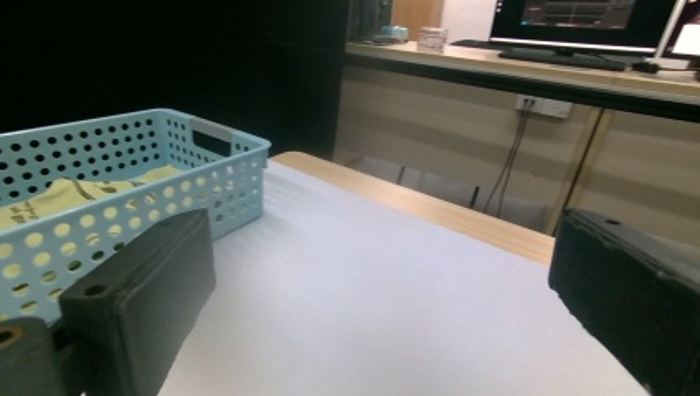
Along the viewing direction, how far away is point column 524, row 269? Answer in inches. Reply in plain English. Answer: Measured from the camera, point column 524, row 269 is 13.4 in away.
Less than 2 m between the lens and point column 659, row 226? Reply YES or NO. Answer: YES
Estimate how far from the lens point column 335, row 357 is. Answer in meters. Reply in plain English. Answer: Point column 335, row 357 sits 0.246 m from the camera.
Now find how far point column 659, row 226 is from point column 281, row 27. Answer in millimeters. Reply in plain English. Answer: The direct distance between point column 281, row 27 and point column 659, row 226 works out to 1438 mm.
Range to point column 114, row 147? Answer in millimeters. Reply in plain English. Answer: Relative to the camera, point column 114, row 147 sits at a depth of 430 mm.
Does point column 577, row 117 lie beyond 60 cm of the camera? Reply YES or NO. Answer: YES
